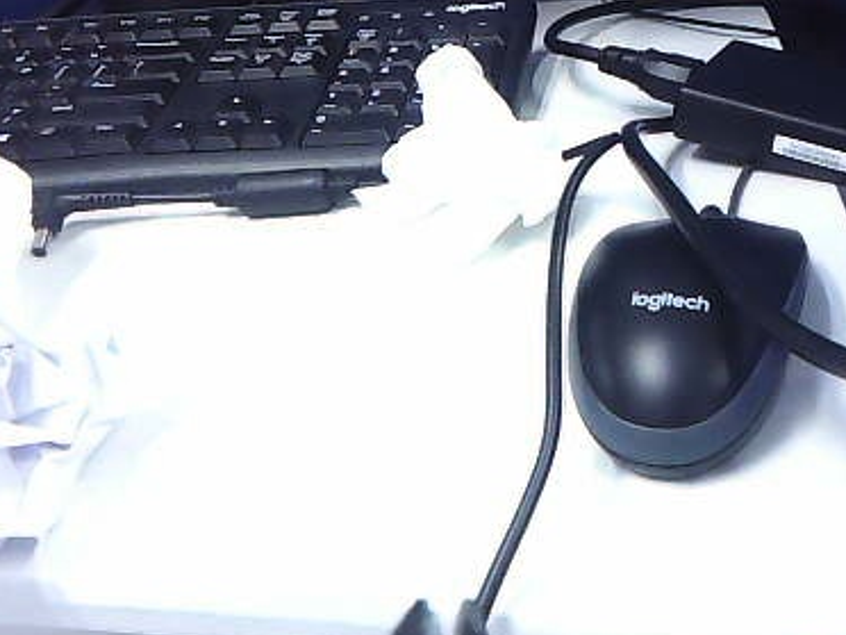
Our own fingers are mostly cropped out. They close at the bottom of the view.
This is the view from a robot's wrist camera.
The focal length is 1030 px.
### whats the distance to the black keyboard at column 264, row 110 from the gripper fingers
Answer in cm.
36.7 centimeters

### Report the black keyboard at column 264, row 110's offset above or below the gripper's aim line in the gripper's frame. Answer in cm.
11.1 centimeters down

